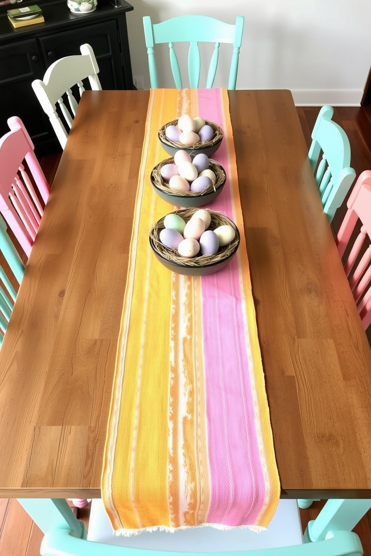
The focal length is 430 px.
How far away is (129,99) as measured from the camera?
1.81 m

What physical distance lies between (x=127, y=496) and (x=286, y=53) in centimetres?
310

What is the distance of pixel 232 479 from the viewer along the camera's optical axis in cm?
80

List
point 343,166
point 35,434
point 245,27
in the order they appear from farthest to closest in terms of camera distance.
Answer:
point 245,27
point 343,166
point 35,434

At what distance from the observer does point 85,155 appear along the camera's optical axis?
1.53 metres

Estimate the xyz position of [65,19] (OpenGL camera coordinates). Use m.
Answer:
(-0.66, 1.42, -2.36)

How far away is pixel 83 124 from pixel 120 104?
0.21 metres

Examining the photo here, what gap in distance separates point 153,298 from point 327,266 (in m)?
0.48

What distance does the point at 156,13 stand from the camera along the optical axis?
282 centimetres

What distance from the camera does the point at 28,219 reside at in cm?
142

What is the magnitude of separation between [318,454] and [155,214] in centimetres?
79

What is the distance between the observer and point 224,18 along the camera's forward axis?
2.86m

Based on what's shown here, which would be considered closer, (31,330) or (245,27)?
(31,330)

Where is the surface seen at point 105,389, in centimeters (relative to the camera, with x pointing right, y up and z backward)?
(-17, -24, -92)

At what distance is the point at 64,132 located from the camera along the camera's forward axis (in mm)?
1678

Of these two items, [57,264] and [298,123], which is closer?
[57,264]

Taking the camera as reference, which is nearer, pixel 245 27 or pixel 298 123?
pixel 298 123

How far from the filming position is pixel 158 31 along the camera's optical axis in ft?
6.47

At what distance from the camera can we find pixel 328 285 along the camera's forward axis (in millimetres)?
1113

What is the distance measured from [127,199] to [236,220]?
0.35 meters

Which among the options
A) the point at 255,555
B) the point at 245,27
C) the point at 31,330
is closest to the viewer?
the point at 255,555

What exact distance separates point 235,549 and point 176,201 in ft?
2.96

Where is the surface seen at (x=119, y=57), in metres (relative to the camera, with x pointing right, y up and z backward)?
(-0.40, 1.35, -2.62)
